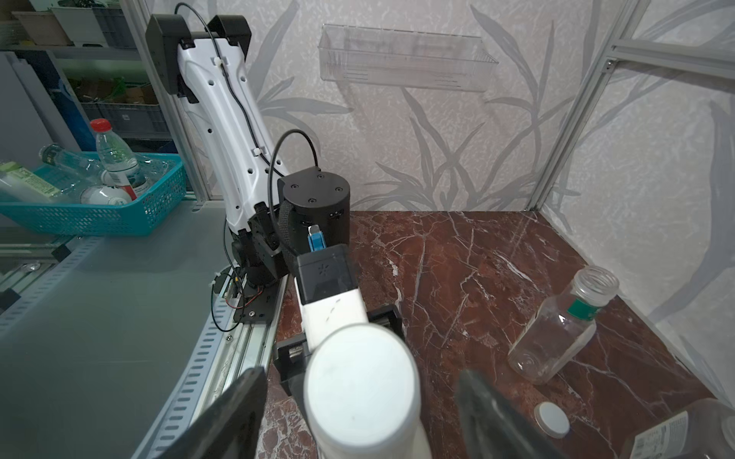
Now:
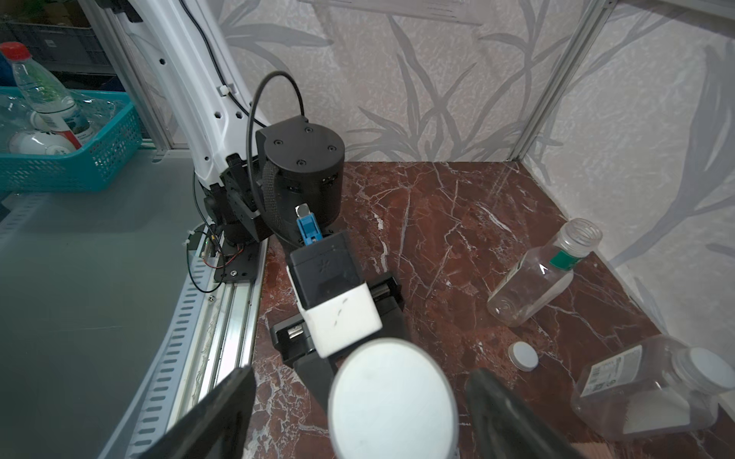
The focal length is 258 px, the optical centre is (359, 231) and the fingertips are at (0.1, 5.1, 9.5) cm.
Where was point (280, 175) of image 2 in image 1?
[294, 211]
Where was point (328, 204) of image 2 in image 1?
[335, 237]
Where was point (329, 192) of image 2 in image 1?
[336, 226]
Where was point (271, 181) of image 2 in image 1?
[286, 216]
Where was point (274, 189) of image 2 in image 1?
[288, 222]
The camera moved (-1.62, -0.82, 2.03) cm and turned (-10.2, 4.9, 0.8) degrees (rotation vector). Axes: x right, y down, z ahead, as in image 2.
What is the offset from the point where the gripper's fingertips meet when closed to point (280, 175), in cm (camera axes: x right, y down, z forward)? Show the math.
Match in image 1: (294, 211)
Lens distortion: small
With the camera's turn undone = (294, 211) rotated by (10.2, -4.9, -0.8) degrees = (267, 164)
Shift in x = 267 - 280 = -13 px
Pixels from centre = 267 - 359 = -92 px
Depth = (focal length × move right - pixels from centre × move ahead) / shift = (258 × (-1.62) - (-92) × 2.03) / (-13) = (-417.96 - (-186.76)) / (-13) = -231.2 / (-13) = 17.8 cm
Right of the camera ≈ -5.4 cm
Down from the camera ≈ -3.6 cm
Offset = (right, down, depth) - fingertips = (-5.4, -3.6, 17.8) - (0.1, 5.1, 9.5) = (-5.5, -8.7, 8.3) cm
Between the fingers? no
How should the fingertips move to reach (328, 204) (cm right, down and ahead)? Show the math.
Match in image 1: (335, 237)
Lens distortion: small
With the camera's turn undone = (335, 237) rotated by (10.2, -4.9, -0.8) degrees = (312, 191)
Shift in x = 312 - 328 = -16 px
Pixels from centre = 312 - 359 = -47 px
Depth = (focal length × move right - pixels from centre × move ahead) / shift = (258 × (-1.62) - (-47) × 2.03) / (-16) = (-417.96 - (-95.41)) / (-16) = -322.55 / (-16) = 20.2 cm
Right of the camera = (x - centre x) × depth / focal length = (328 - 359) × 20.2 / 258 = -2.4 cm
Down from the camera = (y - centre y) × depth / focal length = (204 - 231) × 20.2 / 258 = -2.1 cm
Offset = (right, down, depth) - fingertips = (-2.4, -2.1, 20.2) - (0.1, 5.1, 9.5) = (-2.5, -7.2, 10.7) cm
Between the fingers? no
